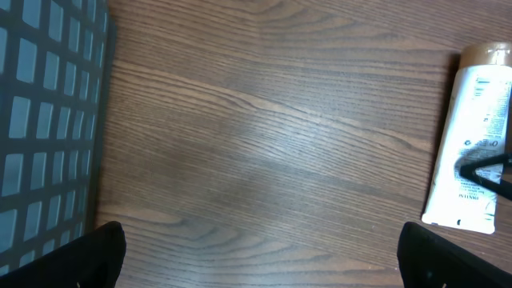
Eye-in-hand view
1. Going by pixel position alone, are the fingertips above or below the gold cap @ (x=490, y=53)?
Below.
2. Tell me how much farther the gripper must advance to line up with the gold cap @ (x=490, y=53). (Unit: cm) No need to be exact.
23 centimeters.
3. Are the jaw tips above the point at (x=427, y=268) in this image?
Yes.
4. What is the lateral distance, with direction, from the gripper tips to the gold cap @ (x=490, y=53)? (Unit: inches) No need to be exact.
10 inches right.
